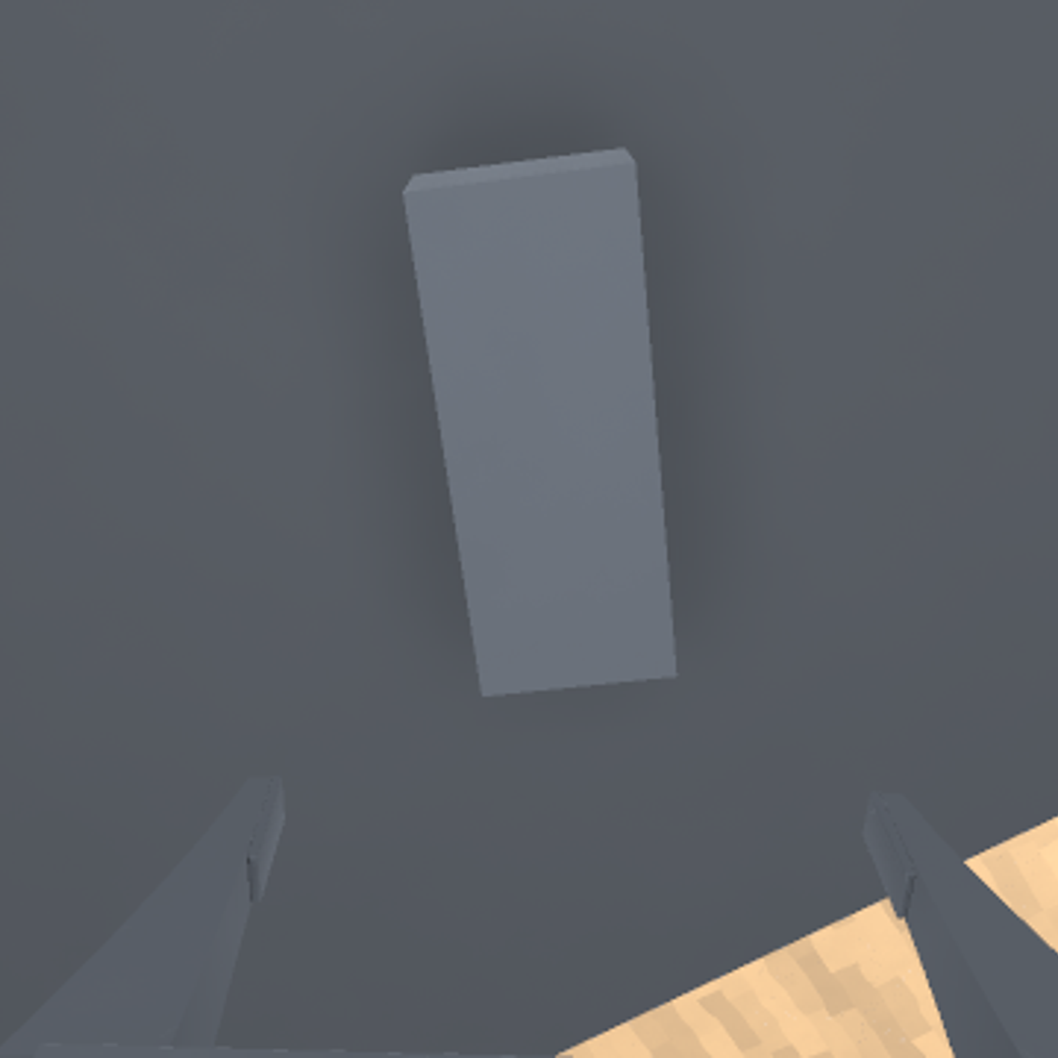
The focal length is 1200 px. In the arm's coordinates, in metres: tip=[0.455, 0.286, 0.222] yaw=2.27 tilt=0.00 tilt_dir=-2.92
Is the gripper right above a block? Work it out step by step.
Block: at (548, 415)
Where the gripper would land: (549, 429)
Offset right in the image: about 0.000 m
Offset up in the image: about 0.004 m
Image right, in the arm's axes = (cos(yaw), sin(yaw)) = (cos(2.27), sin(2.27)) = (-0.644, 0.765)
Image up, in the arm's axes = (-sin(yaw), cos(yaw)) = (-0.765, -0.644)
Move = offset right * image right + offset up * image up = 0.000 * (-0.644, 0.765) + 0.004 * (-0.765, -0.644) = (-0.003, -0.003) m
New position = tip + move = (0.455, 0.286) + (-0.003, -0.003) = (0.452, 0.283) m
Distance to move = sqrt((-0.003)^2 + (-0.003)^2) = 0.004 m
Lined up (within 0.02 m)? 0.004 < 0.02, so yes
